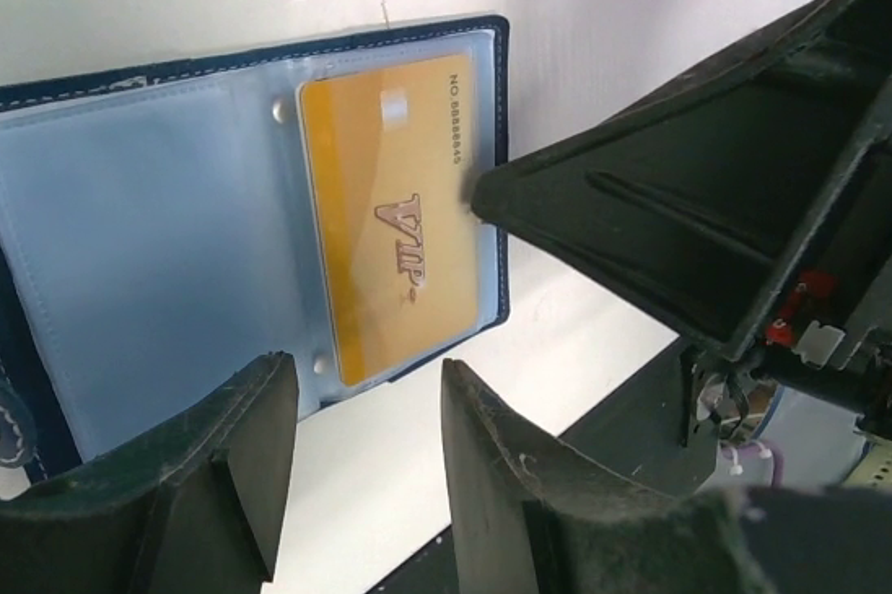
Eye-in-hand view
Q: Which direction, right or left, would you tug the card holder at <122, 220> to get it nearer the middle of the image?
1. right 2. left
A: 1
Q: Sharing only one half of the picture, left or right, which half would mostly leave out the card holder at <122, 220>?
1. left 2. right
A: 2
